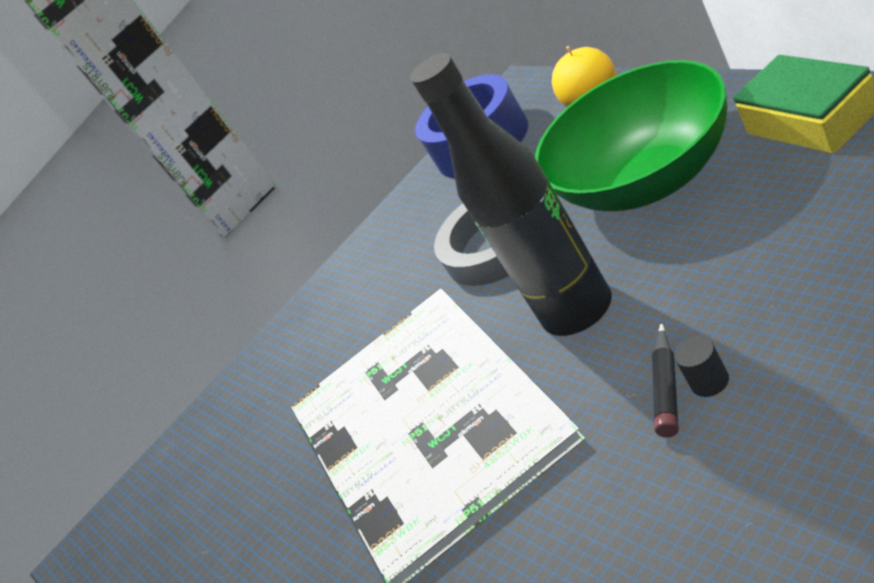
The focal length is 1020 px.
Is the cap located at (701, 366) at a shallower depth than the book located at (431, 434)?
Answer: yes
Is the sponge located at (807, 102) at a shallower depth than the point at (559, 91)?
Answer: yes
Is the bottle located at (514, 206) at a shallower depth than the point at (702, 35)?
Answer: yes
